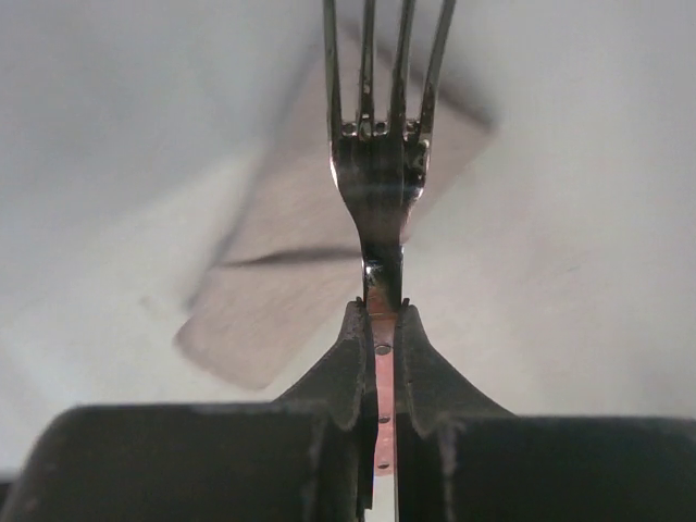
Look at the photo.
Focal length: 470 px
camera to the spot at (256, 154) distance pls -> Depth: 0.295 metres.
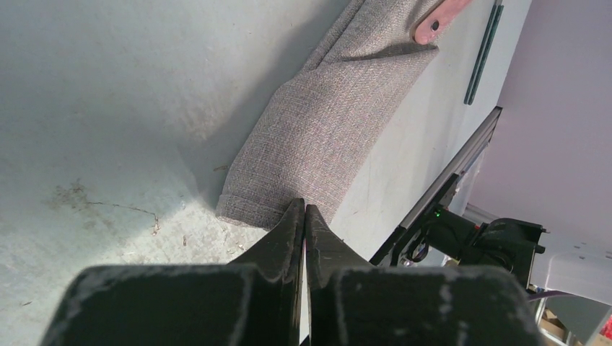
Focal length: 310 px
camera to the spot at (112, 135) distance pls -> Depth: 0.100 metres.
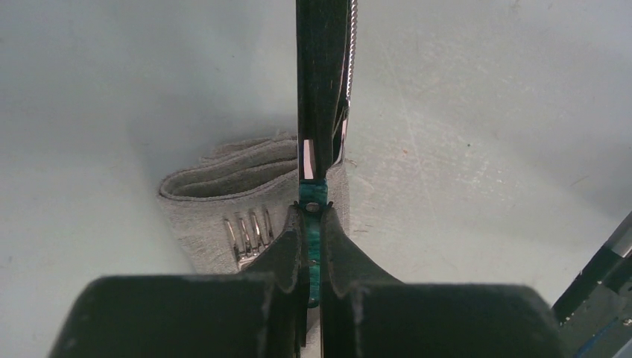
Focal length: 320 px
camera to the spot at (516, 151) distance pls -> Depth: 0.215 metres.
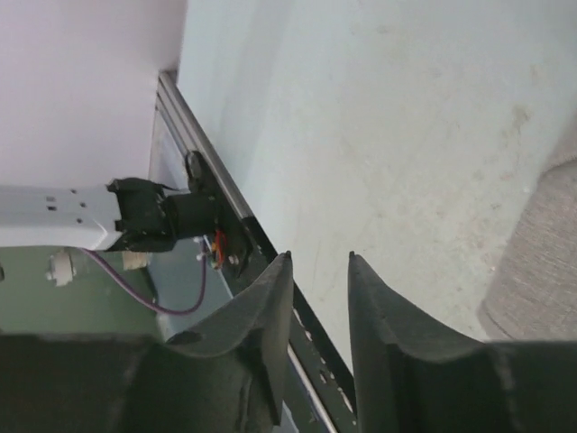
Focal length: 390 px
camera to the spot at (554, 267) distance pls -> Depth: 0.198 metres.
